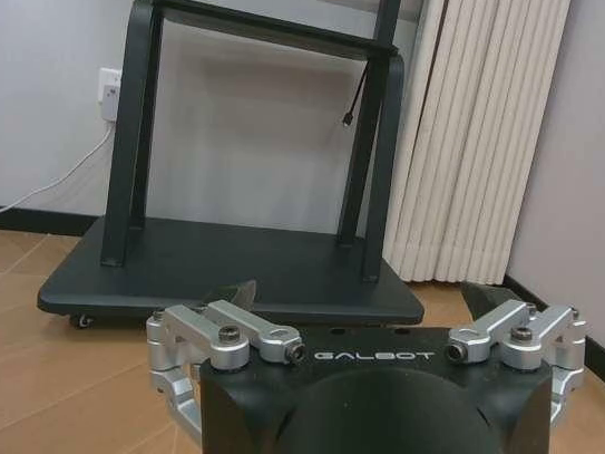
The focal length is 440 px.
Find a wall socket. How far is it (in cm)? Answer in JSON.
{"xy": [109, 77], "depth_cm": 102.9}
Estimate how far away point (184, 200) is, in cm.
112.9
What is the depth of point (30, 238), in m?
1.048
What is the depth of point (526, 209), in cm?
120.5
